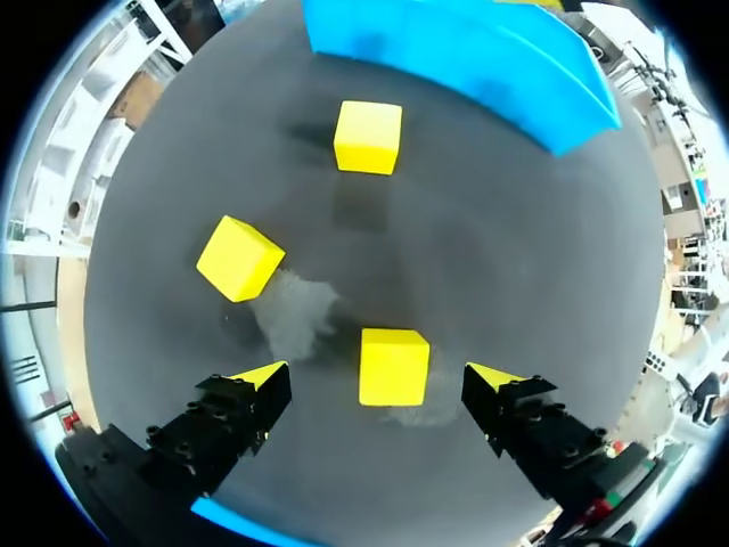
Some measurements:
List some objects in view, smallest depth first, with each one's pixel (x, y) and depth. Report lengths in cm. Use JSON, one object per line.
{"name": "yellow cube", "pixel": [238, 260], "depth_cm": 9.6}
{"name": "yellow cube", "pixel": [393, 362], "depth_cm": 9.9}
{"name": "yellow cube", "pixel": [367, 136], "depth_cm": 10.0}

